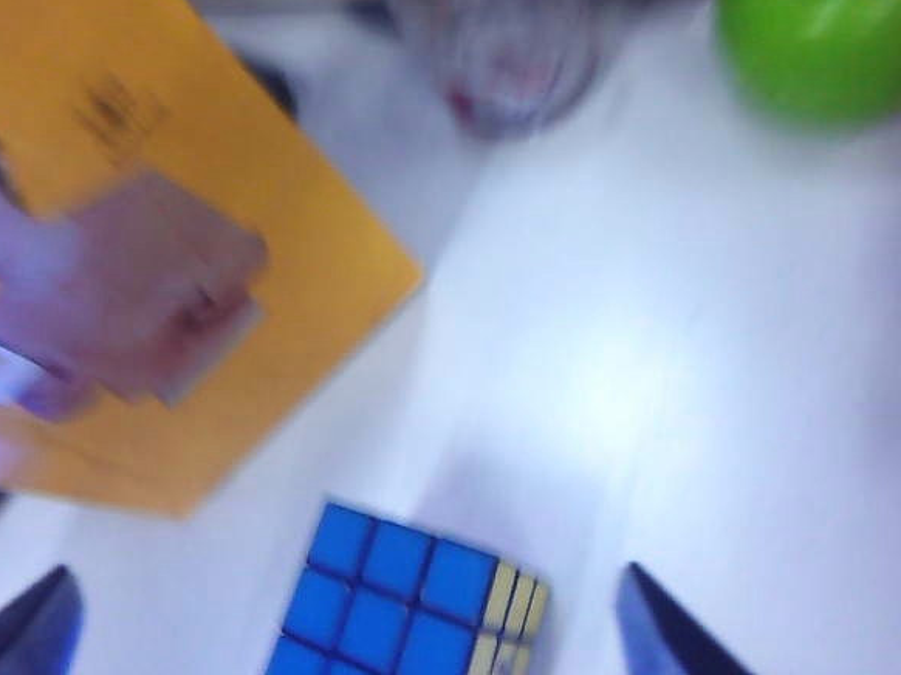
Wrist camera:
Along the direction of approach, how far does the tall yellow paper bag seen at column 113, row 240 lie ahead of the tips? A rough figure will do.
115 millimeters
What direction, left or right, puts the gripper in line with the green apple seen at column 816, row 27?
Right
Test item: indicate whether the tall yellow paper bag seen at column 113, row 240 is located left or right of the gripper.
Left
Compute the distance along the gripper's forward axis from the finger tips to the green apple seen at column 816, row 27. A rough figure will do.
179 millimeters
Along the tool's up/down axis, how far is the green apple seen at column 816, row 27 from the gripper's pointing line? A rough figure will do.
Up 38 millimeters
